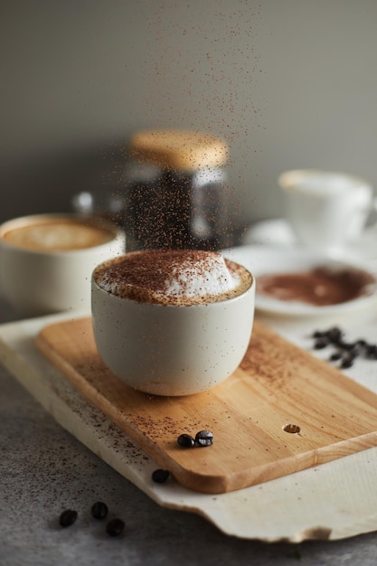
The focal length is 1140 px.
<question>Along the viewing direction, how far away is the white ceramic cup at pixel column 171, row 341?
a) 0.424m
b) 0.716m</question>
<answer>b</answer>
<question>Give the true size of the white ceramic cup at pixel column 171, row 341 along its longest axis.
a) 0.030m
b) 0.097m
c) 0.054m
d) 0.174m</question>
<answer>b</answer>
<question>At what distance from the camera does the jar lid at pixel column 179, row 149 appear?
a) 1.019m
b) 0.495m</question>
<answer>a</answer>
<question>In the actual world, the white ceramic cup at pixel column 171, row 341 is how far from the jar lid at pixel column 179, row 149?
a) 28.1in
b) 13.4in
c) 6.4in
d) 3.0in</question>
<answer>b</answer>
